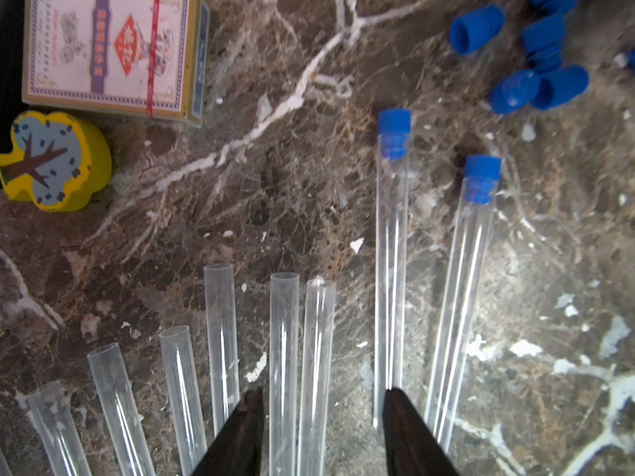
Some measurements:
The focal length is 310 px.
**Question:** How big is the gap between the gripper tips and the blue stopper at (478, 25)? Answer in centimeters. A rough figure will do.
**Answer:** 16 centimeters

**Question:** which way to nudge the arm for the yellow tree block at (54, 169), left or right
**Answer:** left

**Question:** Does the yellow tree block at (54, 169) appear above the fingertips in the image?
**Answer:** yes

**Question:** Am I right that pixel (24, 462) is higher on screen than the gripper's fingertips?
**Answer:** no

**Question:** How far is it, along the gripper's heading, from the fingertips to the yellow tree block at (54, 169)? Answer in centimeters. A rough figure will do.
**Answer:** 10 centimeters

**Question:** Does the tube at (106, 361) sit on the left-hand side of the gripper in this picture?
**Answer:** yes

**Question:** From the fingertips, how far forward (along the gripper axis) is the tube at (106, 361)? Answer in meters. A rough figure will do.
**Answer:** 0.06 meters

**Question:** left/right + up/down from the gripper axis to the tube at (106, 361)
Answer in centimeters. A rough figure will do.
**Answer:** left: 12 centimeters / down: 5 centimeters

